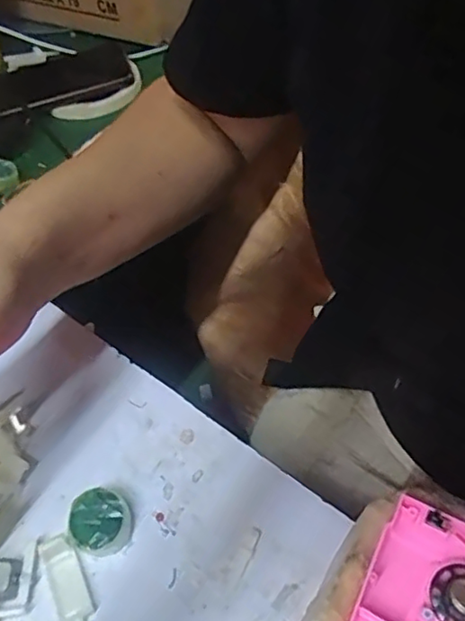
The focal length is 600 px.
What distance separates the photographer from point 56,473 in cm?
36.0

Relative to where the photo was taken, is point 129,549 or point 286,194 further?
point 286,194

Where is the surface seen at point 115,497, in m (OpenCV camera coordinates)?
(-0.065, 0.103, 0.336)

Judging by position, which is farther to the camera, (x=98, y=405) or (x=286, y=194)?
(x=286, y=194)

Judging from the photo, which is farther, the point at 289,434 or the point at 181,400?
the point at 289,434

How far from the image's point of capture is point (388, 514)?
0.955ft

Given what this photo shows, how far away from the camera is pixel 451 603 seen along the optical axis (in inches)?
10.50

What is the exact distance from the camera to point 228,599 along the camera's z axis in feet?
1.026

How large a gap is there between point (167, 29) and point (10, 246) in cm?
42.3

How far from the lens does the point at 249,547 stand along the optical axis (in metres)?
0.325

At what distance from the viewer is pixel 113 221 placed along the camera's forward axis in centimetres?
34.1

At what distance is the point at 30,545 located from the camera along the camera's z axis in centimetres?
33.0

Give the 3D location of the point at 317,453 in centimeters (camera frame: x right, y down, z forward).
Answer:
(5.8, 9.7, 41.7)

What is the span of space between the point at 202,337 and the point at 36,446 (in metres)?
0.655

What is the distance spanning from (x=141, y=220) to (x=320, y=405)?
191 millimetres

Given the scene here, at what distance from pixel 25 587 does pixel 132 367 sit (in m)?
0.139

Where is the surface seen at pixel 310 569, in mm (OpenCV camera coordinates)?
(40, 132, 316)

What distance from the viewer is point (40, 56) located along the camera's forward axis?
63.6cm

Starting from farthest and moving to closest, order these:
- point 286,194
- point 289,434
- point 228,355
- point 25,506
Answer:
point 228,355 > point 286,194 > point 289,434 > point 25,506

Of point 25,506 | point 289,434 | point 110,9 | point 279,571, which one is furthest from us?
point 110,9

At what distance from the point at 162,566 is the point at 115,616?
0.107 ft

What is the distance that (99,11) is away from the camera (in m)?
0.617

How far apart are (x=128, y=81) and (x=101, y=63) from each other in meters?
0.041
